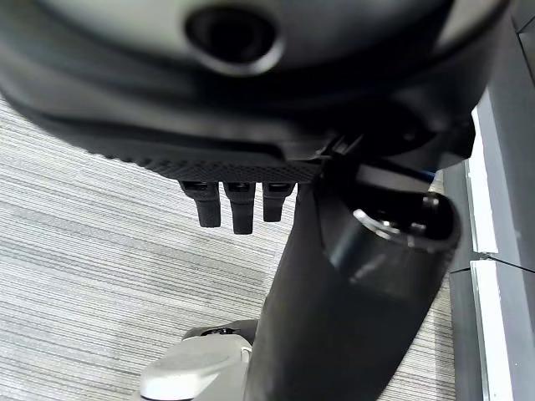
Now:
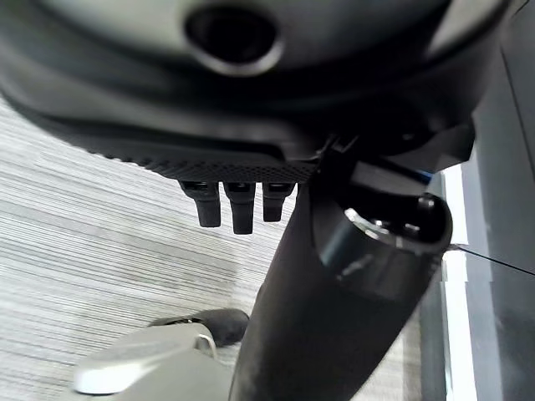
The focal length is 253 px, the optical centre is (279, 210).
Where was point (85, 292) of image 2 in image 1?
[129, 301]
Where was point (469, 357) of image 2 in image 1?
[507, 376]
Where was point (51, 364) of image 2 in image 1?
[98, 369]
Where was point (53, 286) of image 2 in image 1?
[98, 295]
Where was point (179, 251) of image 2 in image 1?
[212, 263]
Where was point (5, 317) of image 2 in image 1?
[54, 324]
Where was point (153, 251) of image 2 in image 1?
[188, 262]
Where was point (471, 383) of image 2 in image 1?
out of view
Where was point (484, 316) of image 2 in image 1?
[522, 334]
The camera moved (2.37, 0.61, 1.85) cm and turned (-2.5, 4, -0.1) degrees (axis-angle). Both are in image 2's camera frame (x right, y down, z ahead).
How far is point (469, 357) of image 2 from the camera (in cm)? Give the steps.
Same point in image 1: (507, 376)
Lens distortion: small
Without the rotation = (507, 376) rotated by (2.5, -4, 0.1) degrees = (471, 352)
Disparity in y = 352 - 357 = -5 px, too small to triangulate
Depth ~ 47.8 cm
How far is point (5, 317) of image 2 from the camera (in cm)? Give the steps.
Same point in image 1: (54, 324)
Lens distortion: too large to triangulate
Depth ~ 42.2 cm
